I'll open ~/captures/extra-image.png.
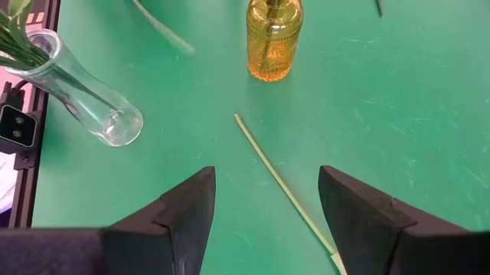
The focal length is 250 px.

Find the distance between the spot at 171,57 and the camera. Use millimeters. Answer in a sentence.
The spot at 171,57 lies at roughly 372 millimeters from the camera.
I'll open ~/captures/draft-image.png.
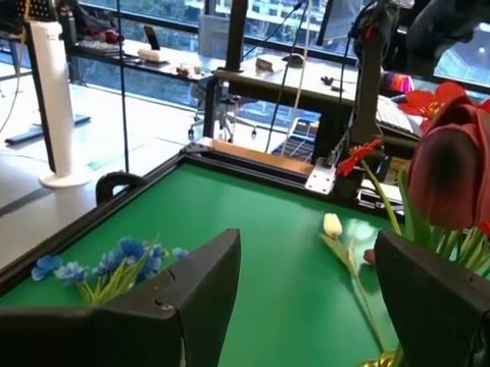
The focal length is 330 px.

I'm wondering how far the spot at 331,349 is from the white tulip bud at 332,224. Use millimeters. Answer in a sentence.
The white tulip bud at 332,224 and the spot at 331,349 are 232 millimeters apart.
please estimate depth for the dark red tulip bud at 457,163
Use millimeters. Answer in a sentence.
Measured from the camera, the dark red tulip bud at 457,163 is 98 millimeters away.
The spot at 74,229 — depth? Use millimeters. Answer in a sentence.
Along the camera's viewing axis, the spot at 74,229 is 508 millimeters out.
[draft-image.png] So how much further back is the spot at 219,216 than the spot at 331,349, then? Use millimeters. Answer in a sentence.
How much farther the spot at 219,216 is than the spot at 331,349 from the camera: 216 millimeters.
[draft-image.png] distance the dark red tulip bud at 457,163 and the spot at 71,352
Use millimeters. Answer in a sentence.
A straight line from the dark red tulip bud at 457,163 to the spot at 71,352 would be 108 millimeters long.
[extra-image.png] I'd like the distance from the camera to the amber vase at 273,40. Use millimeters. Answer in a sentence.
The amber vase at 273,40 sits 277 millimeters from the camera.
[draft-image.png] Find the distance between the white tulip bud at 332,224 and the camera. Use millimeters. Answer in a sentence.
The distance between the lens and the white tulip bud at 332,224 is 573 millimeters.
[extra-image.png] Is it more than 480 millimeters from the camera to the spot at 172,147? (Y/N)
N
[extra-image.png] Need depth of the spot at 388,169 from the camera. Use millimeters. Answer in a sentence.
The depth of the spot at 388,169 is 292 millimeters.
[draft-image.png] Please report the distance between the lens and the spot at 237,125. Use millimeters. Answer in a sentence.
The spot at 237,125 lies at roughly 3505 millimeters from the camera.
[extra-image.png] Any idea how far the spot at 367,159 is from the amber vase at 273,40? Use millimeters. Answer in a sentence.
The straight-line distance between the spot at 367,159 and the amber vase at 273,40 is 179 millimeters.
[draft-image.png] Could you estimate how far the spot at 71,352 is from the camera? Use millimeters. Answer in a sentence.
From where the picture was taken, the spot at 71,352 is about 38 millimeters away.
